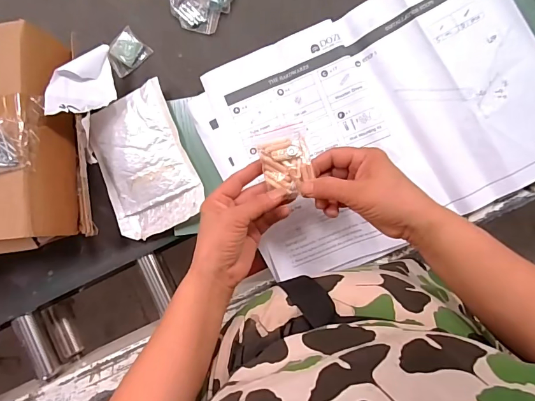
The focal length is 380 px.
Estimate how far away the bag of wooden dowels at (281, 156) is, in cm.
38.8
